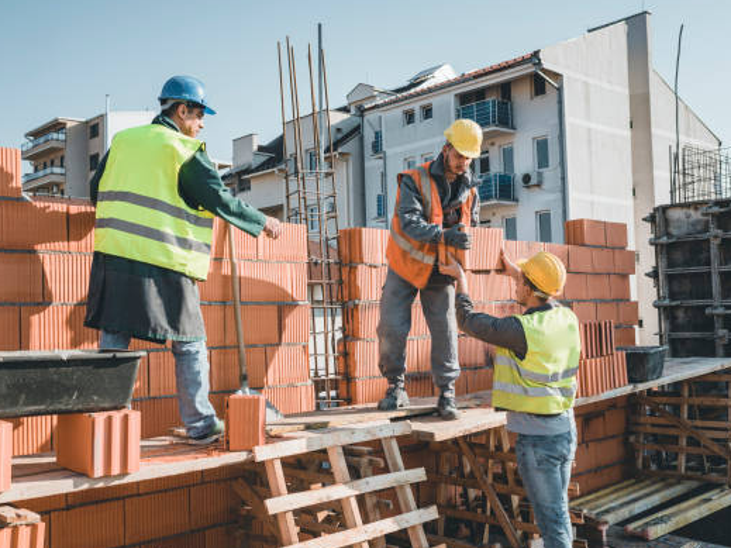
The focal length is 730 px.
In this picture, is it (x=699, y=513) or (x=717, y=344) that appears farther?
(x=717, y=344)

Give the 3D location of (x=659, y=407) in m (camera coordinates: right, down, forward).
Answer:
(3.30, 1.50, 8.16)

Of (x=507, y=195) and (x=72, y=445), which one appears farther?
(x=507, y=195)

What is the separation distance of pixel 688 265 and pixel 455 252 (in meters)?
5.58

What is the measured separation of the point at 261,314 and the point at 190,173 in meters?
1.55

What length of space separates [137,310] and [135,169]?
69 centimetres

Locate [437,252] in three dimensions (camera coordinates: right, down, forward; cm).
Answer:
(48, -14, 486)

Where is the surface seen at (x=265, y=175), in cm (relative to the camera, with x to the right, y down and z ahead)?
(-479, -472, 3483)

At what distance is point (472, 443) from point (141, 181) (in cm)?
337

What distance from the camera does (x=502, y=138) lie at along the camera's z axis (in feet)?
86.6

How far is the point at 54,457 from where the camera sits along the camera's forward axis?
140 inches

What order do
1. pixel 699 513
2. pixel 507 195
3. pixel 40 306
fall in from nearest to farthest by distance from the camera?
pixel 40 306 < pixel 699 513 < pixel 507 195

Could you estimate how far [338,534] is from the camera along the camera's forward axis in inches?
145

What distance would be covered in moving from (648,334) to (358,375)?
2126cm

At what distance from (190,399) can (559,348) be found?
80.2 inches

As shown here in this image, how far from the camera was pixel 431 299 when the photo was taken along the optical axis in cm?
499

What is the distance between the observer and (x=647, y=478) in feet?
27.2

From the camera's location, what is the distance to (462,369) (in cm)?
646

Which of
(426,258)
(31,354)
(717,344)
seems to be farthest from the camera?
(717,344)

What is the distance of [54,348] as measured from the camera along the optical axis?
13.1 ft

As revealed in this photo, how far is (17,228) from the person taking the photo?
3879 mm

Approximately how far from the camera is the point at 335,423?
14.3 feet

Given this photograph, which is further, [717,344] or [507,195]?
[507,195]
